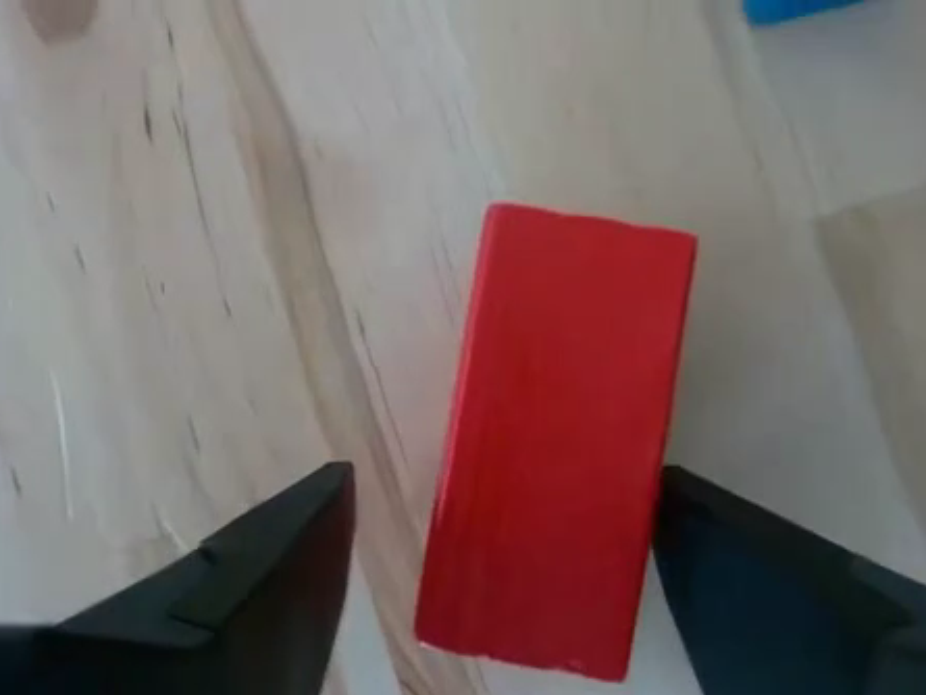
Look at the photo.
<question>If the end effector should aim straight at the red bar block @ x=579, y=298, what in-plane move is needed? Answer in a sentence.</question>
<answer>That's 0.7 cm to the right and 3.5 cm up.</answer>
